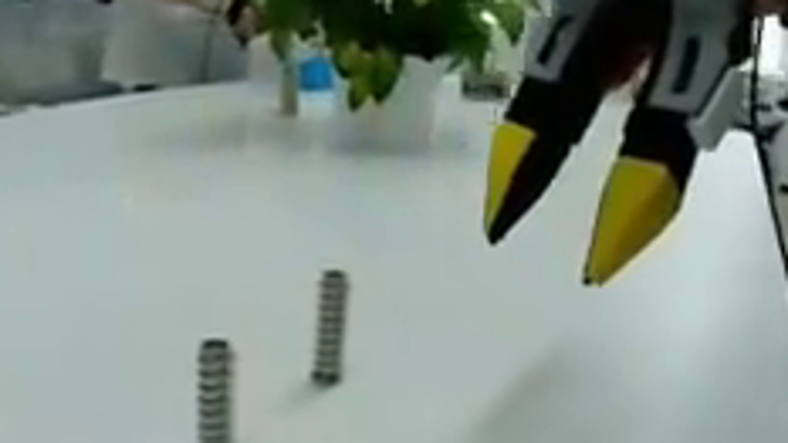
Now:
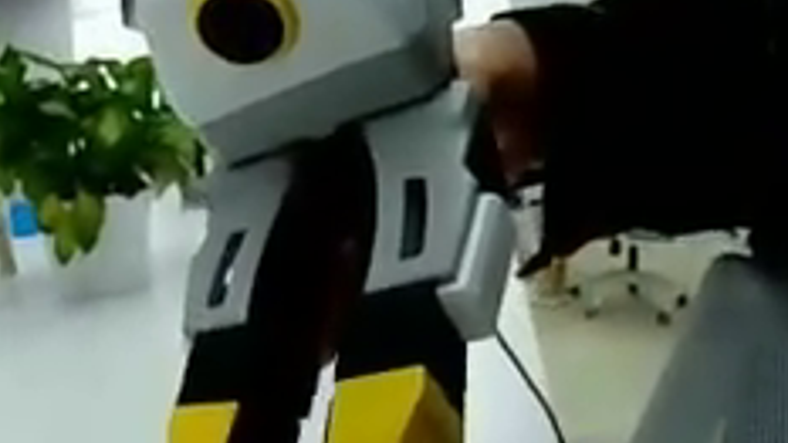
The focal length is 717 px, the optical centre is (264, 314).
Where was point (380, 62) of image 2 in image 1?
moved
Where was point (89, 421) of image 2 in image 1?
[371, 241]
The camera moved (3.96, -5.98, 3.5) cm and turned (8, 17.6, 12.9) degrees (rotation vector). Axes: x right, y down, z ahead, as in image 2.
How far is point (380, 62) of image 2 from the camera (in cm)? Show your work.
Same point in image 1: it moved, so can't triangulate
Depth by eye ≈ 17.3 cm
